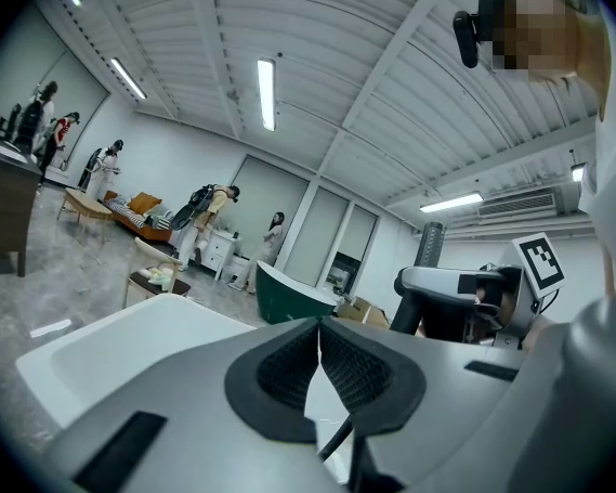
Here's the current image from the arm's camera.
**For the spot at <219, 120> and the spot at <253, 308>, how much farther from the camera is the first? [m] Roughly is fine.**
Around 0.5 m

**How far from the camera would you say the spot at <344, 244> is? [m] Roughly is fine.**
Around 3.7 m

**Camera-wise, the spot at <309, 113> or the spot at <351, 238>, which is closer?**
The spot at <309, 113>

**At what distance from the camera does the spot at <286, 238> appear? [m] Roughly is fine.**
Around 3.4 m

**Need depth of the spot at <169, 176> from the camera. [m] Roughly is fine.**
Around 2.9 m

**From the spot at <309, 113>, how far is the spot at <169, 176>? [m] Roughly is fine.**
Around 3.4 m

